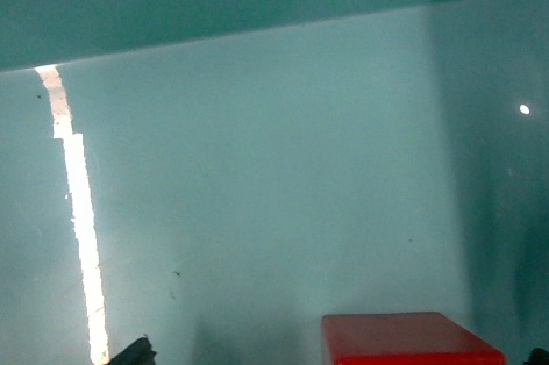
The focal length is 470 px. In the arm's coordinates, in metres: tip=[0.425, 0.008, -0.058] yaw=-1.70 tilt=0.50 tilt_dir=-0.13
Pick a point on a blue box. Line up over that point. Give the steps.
Blue box: at (264, 194)
Spot straight below the gripper: (335, 357)
Error right in the image ≈ -0.017 m
Error up in the image ≈ 0.037 m
Image right, in the arm's axes = (cos(yaw), sin(yaw)) = (cos(-1.70), sin(-1.70)) = (-0.129, -0.992)
Image up, in the arm's axes = (-sin(yaw), cos(yaw)) = (0.992, -0.129)
Move = error right × image right + error up × image up = -0.017 × (-0.129, -0.992) + 0.037 × (0.992, -0.129) = (0.039, 0.012) m
Target = tip + move = (0.425, 0.008) + (0.039, 0.012) = (0.464, 0.020) m
Length of the move = √(0.039² + 0.012²) = 0.041 m
Already lined up (within 0.02 m)? 0.041 ≥ 0.02, so no
